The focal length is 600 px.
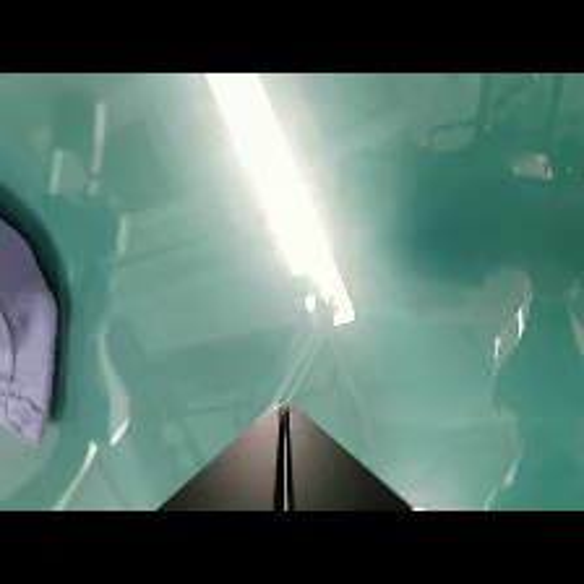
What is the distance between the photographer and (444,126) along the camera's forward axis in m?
0.180

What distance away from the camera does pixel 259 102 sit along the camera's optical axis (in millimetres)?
195

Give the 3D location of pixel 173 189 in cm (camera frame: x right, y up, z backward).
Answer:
(-2.9, 5.0, -21.9)

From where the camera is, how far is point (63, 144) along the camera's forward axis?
22.1 centimetres

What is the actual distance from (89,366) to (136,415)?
3.2 cm

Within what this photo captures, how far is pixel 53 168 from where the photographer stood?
22.7 centimetres

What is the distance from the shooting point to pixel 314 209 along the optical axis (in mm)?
206

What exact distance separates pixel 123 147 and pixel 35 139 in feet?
0.118

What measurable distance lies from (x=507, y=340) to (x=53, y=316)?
180 millimetres

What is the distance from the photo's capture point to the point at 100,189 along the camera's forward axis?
8.95 inches

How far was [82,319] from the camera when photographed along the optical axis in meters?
0.259

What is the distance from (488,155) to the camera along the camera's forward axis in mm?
180

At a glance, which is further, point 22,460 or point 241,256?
point 22,460

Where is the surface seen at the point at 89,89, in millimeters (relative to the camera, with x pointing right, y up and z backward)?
(-57, 82, -208)

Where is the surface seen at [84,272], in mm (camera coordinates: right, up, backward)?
(-70, 21, -247)

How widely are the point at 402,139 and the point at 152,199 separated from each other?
9.3 cm

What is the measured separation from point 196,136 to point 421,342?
108 mm

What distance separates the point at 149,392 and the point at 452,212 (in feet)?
0.491

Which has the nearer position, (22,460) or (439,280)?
(439,280)

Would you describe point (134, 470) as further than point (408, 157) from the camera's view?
Yes

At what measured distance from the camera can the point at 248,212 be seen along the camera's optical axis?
21.4 centimetres
